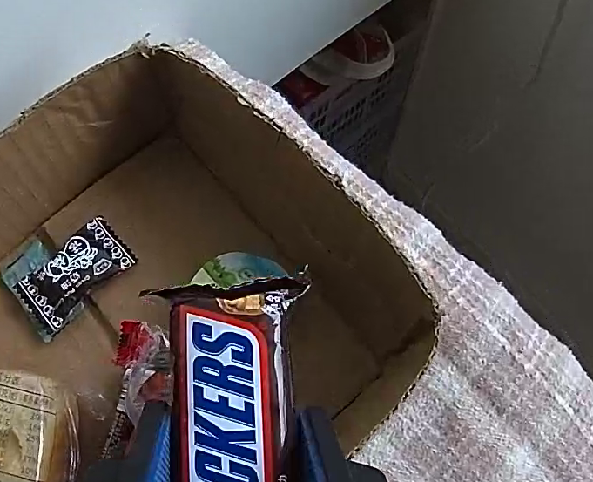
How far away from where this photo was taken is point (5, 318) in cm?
21.8

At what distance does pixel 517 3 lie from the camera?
1.660ft

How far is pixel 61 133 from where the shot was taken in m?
0.210

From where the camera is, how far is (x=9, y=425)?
0.160 m

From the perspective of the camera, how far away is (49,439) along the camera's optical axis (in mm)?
163

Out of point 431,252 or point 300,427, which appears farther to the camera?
point 431,252

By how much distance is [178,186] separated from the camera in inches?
9.61

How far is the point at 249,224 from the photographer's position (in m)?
0.238

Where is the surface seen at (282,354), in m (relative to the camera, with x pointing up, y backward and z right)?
(-0.024, -0.114, -0.003)

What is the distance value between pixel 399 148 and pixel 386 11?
30.8 centimetres

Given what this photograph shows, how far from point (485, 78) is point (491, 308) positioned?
485mm

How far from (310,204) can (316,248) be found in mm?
23

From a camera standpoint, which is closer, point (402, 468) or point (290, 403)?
point (290, 403)

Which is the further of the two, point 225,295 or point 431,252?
point 431,252

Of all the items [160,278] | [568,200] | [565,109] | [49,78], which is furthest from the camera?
[568,200]

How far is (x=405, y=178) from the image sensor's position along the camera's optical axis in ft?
3.041

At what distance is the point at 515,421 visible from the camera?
0.209m

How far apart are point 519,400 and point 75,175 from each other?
224mm

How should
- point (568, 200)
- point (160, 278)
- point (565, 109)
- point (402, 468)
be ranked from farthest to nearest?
point (568, 200) → point (565, 109) → point (160, 278) → point (402, 468)

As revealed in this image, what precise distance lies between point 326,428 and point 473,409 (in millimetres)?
130

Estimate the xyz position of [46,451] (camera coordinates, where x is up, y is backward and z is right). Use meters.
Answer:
(-0.073, -0.162, -0.086)

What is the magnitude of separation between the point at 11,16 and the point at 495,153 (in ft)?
2.071

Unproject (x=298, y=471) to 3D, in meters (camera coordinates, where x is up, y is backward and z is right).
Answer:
(-0.048, -0.106, 0.001)
